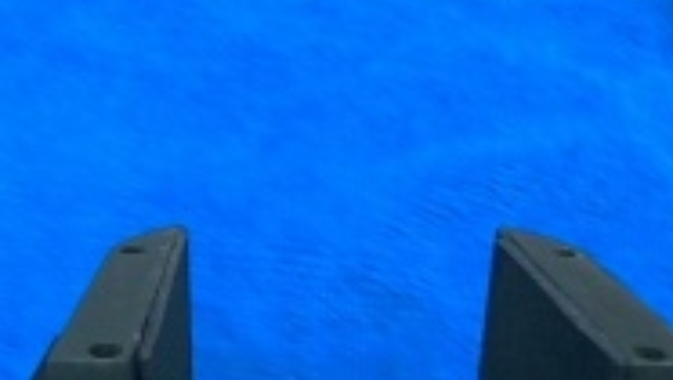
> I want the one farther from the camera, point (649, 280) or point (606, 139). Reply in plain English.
Point (606, 139) is farther.
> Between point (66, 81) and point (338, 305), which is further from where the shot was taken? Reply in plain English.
point (66, 81)
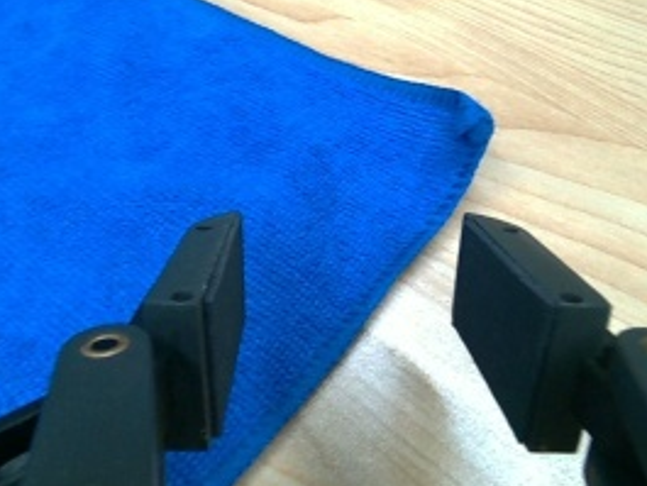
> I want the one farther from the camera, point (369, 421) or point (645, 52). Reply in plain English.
Point (645, 52) is farther.
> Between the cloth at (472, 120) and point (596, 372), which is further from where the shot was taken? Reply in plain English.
the cloth at (472, 120)
